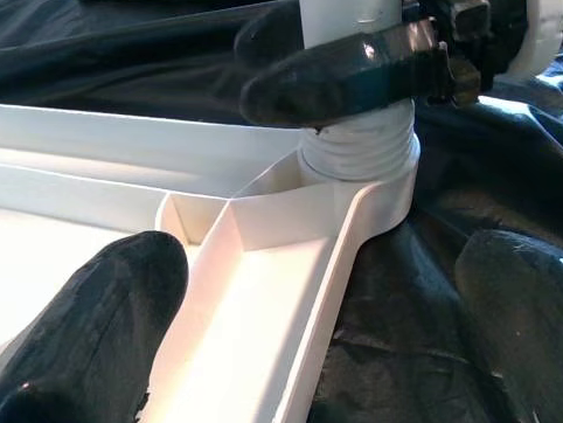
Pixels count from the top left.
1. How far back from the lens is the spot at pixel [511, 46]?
Depth: 16.7 cm.
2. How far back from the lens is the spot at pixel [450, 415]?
Depth: 16.0 cm.
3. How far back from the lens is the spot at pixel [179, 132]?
Depth: 25.1 cm.
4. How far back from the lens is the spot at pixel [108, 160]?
Depth: 28.1 cm.
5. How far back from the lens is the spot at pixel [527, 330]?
Depth: 8.0 cm.
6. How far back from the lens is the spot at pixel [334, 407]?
Depth: 17.2 cm.
